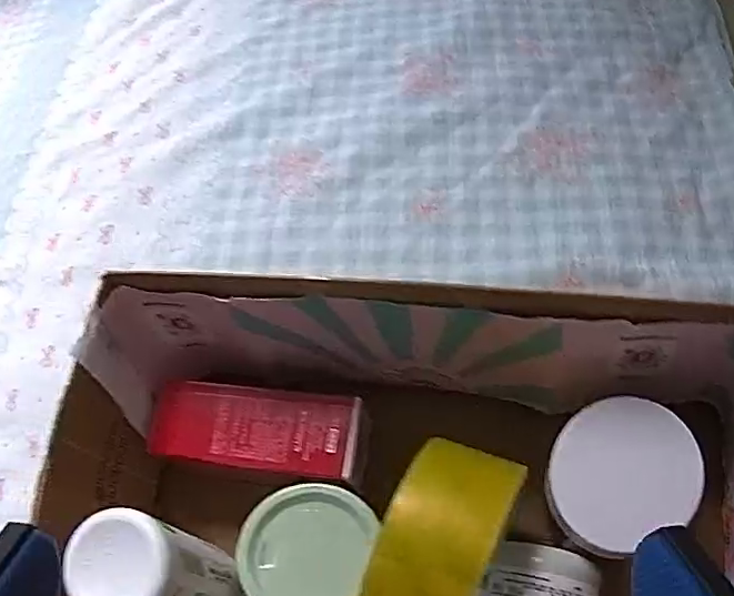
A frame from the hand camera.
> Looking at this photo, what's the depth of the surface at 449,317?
284 millimeters.
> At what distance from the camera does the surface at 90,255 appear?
443 millimeters.
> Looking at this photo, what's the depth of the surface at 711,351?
272 millimeters.
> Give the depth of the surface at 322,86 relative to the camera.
480 millimeters.
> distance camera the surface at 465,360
313 millimeters.
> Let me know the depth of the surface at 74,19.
590 millimeters.
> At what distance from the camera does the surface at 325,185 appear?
432 millimeters.
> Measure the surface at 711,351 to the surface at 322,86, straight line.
328 millimeters.
